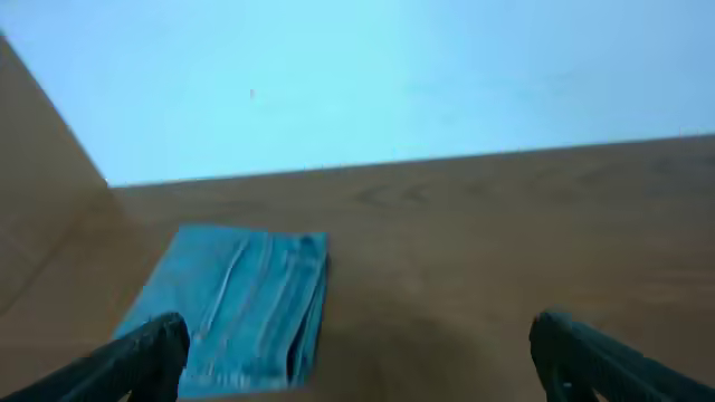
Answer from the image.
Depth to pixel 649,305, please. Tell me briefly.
Roughly 0.433 meters from the viewpoint.
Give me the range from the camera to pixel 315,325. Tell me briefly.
It's roughly 0.440 meters from the lens.
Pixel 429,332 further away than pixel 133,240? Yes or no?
No.
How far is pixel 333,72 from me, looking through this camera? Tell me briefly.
The depth is 0.608 meters.
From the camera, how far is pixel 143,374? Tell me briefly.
It's about 0.077 meters away.
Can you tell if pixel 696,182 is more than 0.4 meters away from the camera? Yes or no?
Yes.
